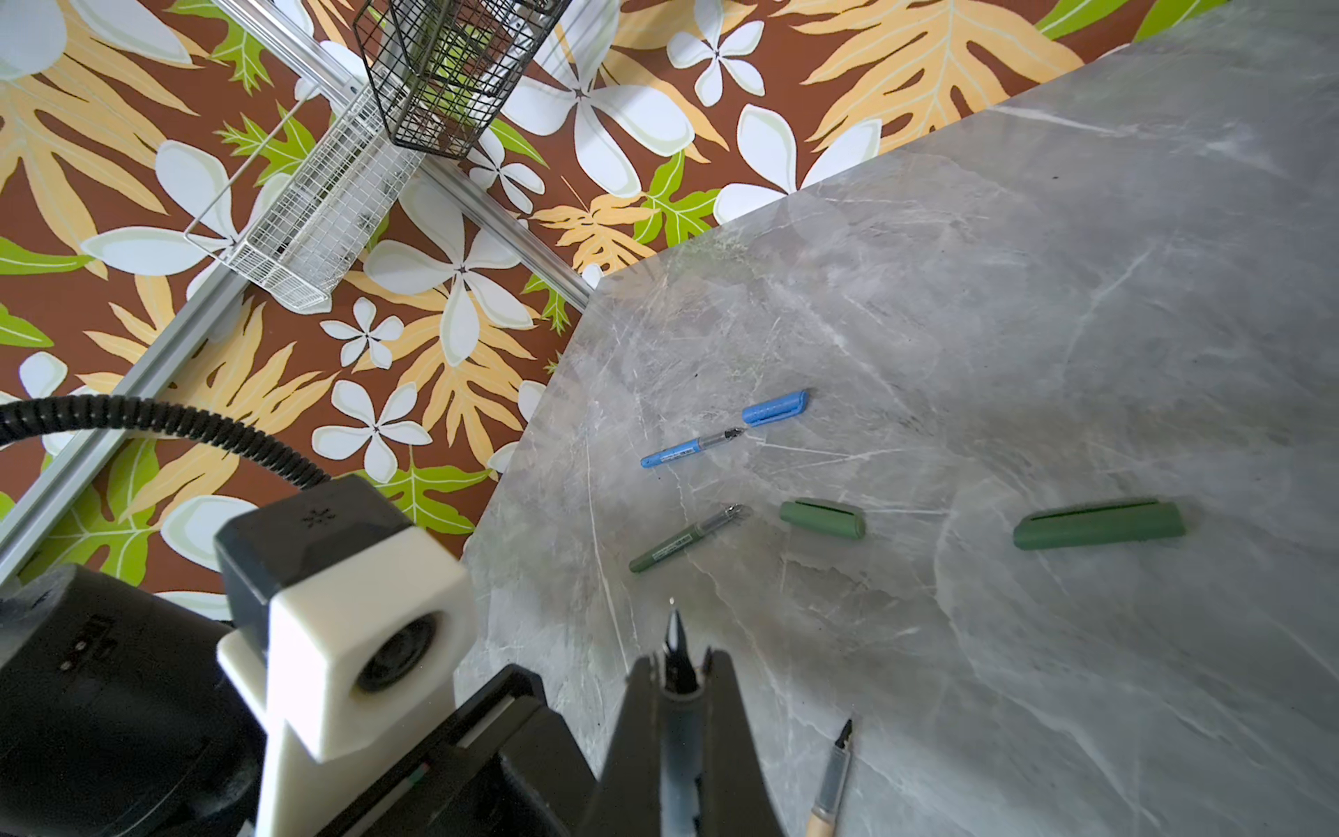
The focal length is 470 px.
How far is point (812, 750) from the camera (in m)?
0.254
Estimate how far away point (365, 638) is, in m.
0.082
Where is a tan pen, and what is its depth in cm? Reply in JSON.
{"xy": [830, 782], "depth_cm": 23.8}
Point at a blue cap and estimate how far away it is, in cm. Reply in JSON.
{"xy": [775, 408], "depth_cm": 38.1}
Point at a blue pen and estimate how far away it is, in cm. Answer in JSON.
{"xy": [689, 448], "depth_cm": 43.6}
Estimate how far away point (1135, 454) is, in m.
0.218
